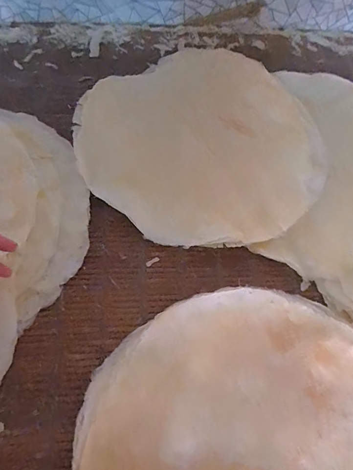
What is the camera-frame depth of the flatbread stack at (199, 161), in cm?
52.8
